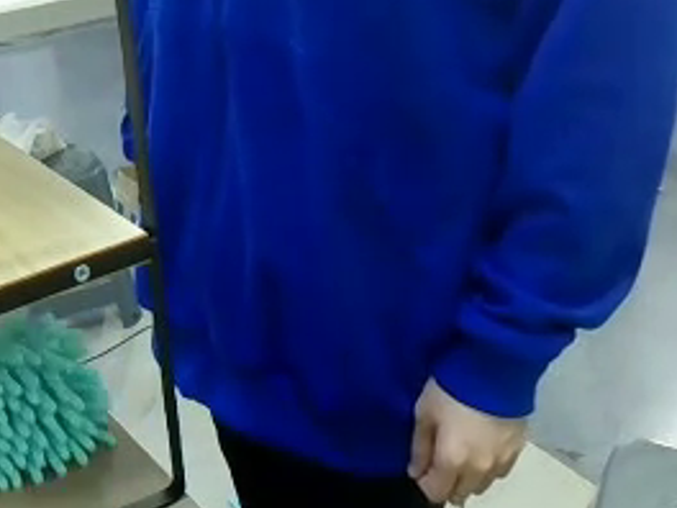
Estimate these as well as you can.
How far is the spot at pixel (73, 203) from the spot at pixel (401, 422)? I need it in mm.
Approx. 332 mm
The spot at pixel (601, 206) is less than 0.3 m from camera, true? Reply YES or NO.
NO
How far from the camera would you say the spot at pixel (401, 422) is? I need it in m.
Approx. 0.682 m
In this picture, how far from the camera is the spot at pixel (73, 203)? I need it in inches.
Approx. 17.5 in
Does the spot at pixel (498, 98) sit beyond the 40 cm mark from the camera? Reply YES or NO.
YES
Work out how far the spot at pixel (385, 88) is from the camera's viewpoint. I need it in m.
Approx. 0.564 m
